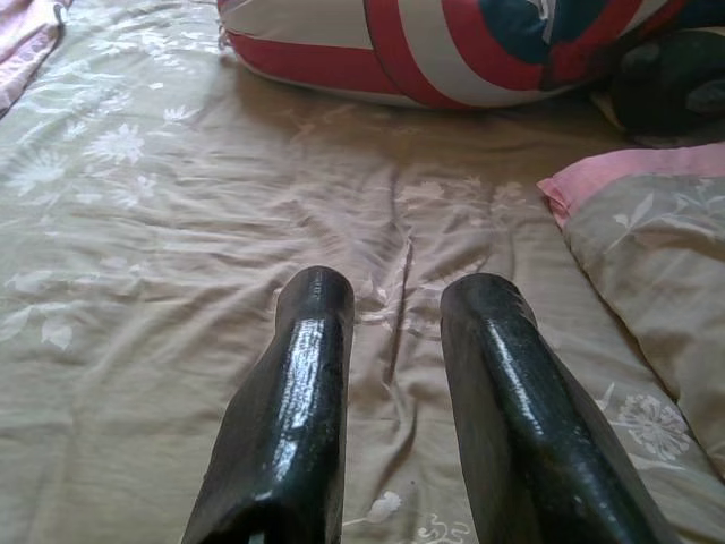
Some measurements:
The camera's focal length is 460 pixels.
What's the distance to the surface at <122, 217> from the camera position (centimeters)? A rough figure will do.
53

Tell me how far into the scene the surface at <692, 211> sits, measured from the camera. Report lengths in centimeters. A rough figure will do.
47

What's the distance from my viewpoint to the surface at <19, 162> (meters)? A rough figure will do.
0.58

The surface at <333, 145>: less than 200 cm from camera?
Yep

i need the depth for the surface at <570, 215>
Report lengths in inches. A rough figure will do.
22

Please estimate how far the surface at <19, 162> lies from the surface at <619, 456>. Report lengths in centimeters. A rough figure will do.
72

